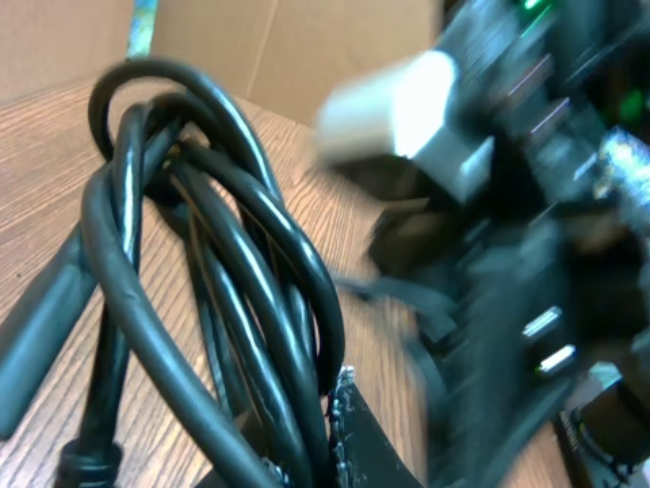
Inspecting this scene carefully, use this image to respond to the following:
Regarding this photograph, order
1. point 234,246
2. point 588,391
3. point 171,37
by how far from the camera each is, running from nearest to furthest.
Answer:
point 234,246, point 588,391, point 171,37

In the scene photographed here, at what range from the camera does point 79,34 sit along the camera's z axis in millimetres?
652

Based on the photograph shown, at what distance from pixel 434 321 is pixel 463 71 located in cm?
7.9

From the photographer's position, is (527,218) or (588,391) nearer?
(527,218)

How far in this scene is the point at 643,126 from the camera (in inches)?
7.75

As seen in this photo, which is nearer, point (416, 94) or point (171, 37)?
point (416, 94)

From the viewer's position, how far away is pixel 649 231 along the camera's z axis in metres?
0.134

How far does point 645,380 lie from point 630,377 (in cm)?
1.4

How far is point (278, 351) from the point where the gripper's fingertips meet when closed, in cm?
1.8

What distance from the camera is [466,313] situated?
0.464 feet

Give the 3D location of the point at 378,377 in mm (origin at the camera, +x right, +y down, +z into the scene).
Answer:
(52, 131, 433)

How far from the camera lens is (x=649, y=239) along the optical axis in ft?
0.444

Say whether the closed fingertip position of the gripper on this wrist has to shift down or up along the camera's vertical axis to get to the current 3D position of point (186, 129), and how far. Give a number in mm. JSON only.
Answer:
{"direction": "up", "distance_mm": 60}

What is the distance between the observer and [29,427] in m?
0.282

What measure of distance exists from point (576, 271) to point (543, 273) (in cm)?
2.5

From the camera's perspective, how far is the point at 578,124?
0.187 metres

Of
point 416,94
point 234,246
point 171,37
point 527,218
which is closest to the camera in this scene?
point 234,246

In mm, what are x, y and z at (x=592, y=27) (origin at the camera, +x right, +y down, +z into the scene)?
(108, -87, 177)

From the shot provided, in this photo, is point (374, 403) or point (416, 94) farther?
point (374, 403)

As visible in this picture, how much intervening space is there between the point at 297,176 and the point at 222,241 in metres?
0.623

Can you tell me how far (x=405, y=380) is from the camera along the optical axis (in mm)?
443

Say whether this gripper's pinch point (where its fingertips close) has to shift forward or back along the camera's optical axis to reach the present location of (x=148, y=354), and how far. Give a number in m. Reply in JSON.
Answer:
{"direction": "back", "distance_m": 0.030}

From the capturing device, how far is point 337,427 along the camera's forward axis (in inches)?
2.82

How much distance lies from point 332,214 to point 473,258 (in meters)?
0.501

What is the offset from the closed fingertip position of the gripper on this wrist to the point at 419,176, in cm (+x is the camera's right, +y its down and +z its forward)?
(3.0, -5.3, 3.3)

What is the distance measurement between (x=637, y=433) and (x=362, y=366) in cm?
24.6

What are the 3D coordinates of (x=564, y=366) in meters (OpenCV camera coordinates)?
(0.082, 0.042, 0.151)
